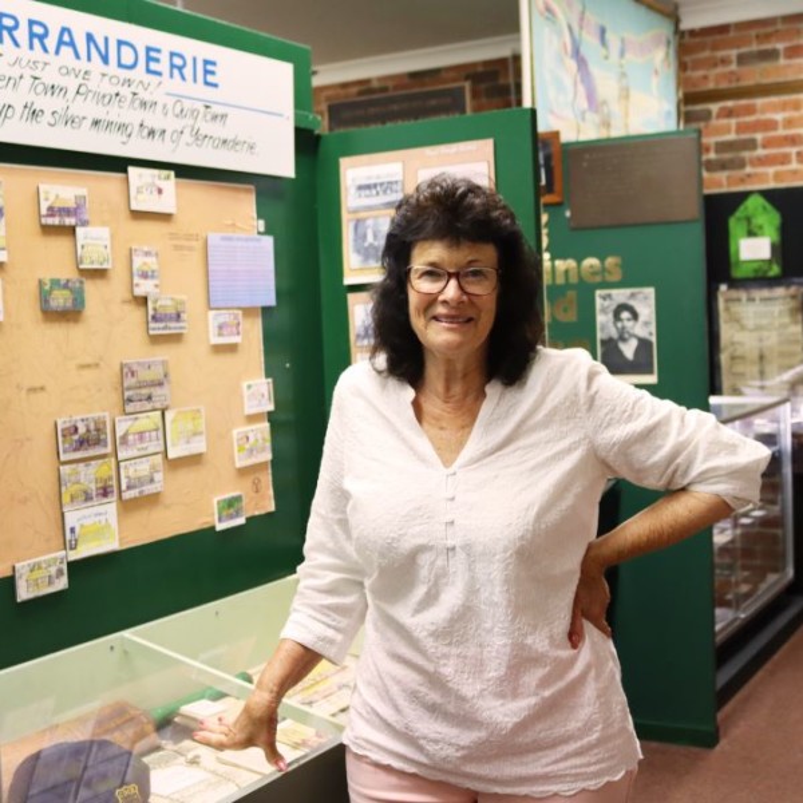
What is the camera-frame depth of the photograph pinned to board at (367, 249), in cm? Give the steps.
Edges: (366, 214), (366, 282)
True size across the line of sight ≈ 20.3 cm
Apparent size = 282 - 214 = 68 px
Focal length ≈ 1100 px
Distance = focal length · true size / apparent size = 1100 · 20.3 / 68 = 328.4 cm
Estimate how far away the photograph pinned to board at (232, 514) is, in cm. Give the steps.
Edges: (229, 493), (229, 528)
True size across the line of sight ≈ 9.5 cm
Apparent size = 528 - 493 = 35 px
Distance = focal length · true size / apparent size = 1100 · 9.5 / 35 = 298.6 cm
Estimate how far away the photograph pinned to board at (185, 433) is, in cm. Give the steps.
Edges: (185, 407), (185, 457)
True size across the line of sight ≈ 12.7 cm
Apparent size = 457 - 407 = 50 px
Distance = focal length · true size / apparent size = 1100 · 12.7 / 50 = 279.4 cm
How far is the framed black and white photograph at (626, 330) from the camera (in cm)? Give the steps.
Edges: (625, 288), (628, 382)
True size across the line of sight ≈ 36.0 cm
Apparent size = √((628 - 625)² + (382 - 288)²) = 94 px
Distance = focal length · true size / apparent size = 1100 · 36.0 / 94 = 421.3 cm
